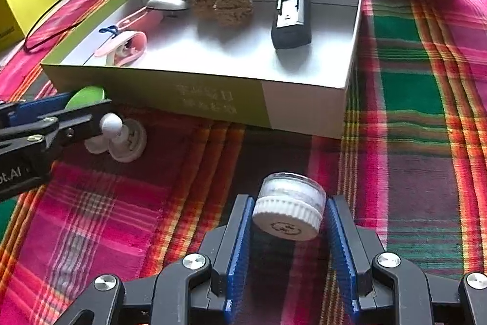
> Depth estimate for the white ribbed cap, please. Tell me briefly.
Roughly 104 millimeters from the viewpoint.
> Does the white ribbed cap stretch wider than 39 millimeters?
no
